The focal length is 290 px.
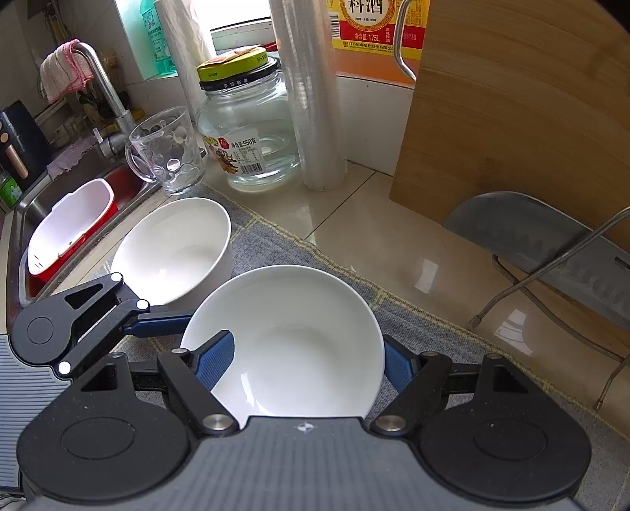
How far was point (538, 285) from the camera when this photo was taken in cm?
19.2

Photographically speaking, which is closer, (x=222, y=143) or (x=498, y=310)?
(x=498, y=310)

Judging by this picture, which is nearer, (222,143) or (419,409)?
(419,409)

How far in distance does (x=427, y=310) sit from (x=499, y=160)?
4.64 inches

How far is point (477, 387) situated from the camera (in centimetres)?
6.8

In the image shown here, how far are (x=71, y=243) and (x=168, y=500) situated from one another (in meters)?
0.428

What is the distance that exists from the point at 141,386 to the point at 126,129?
21.43 inches

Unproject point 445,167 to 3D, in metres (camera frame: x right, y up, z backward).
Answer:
(0.088, 0.064, -0.160)

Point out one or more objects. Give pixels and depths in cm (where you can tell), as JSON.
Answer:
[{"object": "white bowl", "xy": [291, 342], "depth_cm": 15.5}, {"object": "film roll", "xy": [310, 98]}, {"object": "sink", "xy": [66, 228], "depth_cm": 42.3}, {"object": "wire rack", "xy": [551, 244]}, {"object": "glass mug", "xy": [165, 149]}, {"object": "glass jar", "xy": [244, 133]}]

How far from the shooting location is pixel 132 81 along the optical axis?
54.0cm

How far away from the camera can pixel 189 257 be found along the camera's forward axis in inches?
9.99

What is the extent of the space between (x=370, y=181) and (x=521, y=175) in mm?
187

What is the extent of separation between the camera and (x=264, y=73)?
22.9cm

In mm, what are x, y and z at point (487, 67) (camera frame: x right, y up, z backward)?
(104, 115, -112)

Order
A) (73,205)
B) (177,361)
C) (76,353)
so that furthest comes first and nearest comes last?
(73,205), (76,353), (177,361)

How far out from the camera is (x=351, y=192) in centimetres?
29.4

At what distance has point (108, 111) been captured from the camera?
0.598 metres

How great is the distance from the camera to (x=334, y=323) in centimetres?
14.8
